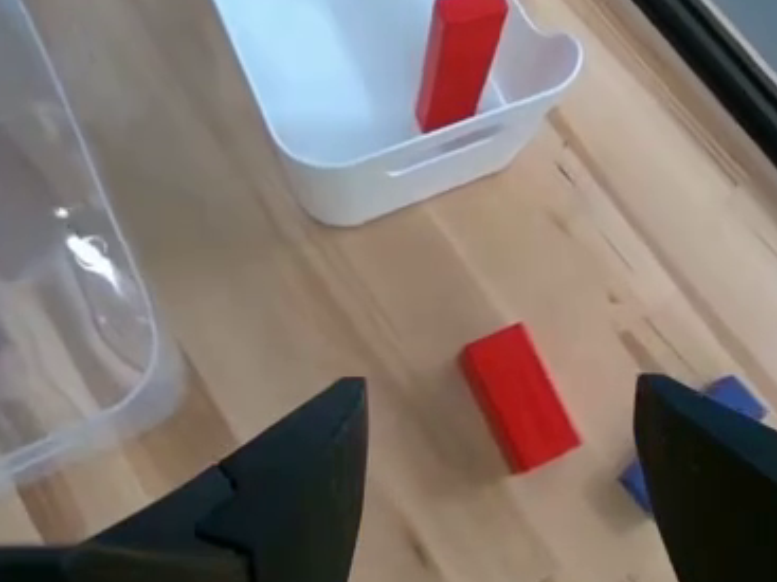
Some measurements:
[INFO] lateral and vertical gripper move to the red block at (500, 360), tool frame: right 1.3 cm, down 8.2 cm
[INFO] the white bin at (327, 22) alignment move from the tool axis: left 7.8 cm, up 6.0 cm
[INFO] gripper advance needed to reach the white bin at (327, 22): 31.3 cm
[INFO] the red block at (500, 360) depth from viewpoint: 30.4 cm
